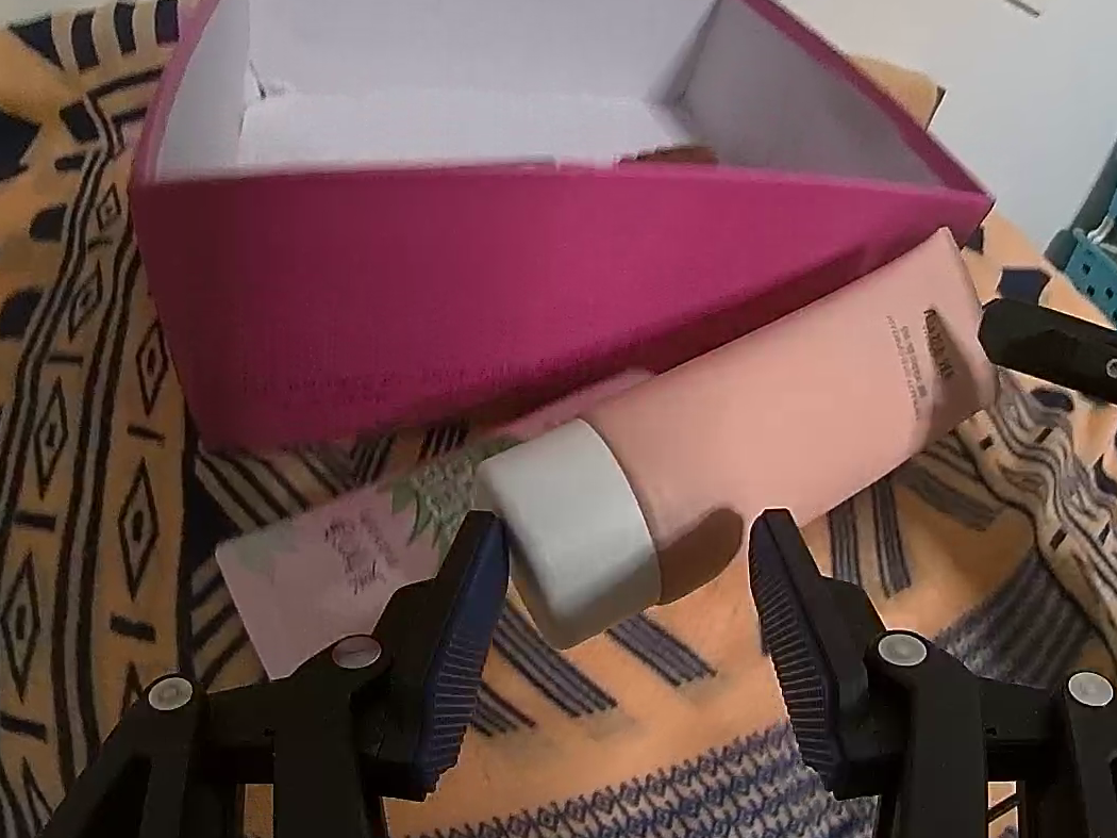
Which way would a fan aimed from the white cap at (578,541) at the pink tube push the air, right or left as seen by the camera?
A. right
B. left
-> A
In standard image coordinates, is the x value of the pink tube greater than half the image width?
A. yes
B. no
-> A
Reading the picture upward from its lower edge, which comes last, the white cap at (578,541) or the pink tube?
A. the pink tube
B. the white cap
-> A
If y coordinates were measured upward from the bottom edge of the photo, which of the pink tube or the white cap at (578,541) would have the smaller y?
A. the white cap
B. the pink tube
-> A
